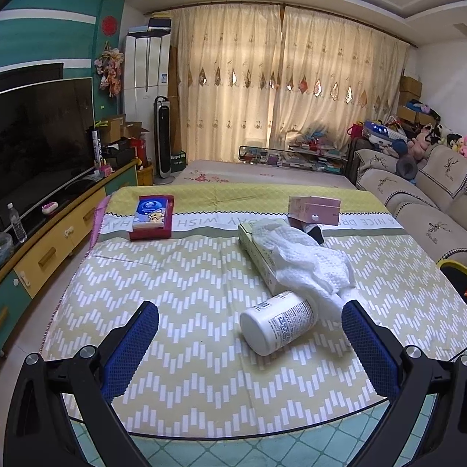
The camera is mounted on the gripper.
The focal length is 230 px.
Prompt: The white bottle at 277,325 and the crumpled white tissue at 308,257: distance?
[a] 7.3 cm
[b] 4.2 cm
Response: a

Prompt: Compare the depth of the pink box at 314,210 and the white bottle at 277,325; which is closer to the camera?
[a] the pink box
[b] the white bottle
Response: b

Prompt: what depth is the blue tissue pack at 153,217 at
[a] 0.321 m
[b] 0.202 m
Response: a

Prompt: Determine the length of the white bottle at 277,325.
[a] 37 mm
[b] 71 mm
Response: b

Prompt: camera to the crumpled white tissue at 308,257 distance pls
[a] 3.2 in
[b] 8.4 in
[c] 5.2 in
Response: b

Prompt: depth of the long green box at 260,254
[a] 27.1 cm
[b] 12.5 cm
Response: a

